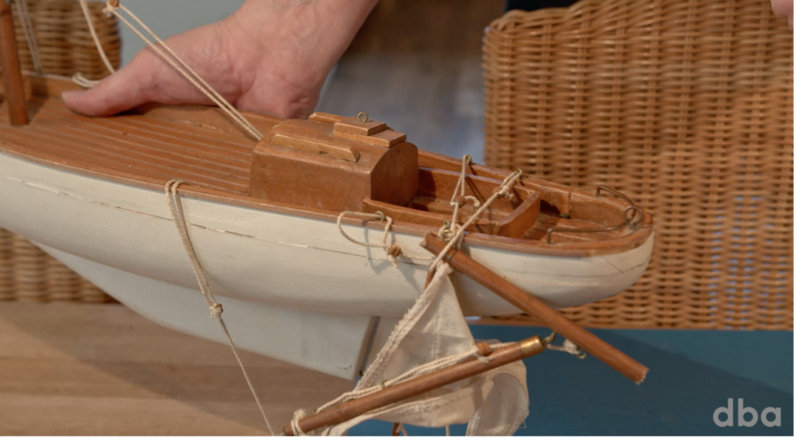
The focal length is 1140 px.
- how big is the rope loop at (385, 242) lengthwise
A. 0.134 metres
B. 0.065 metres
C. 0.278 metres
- B
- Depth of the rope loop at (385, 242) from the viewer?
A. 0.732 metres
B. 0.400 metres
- A
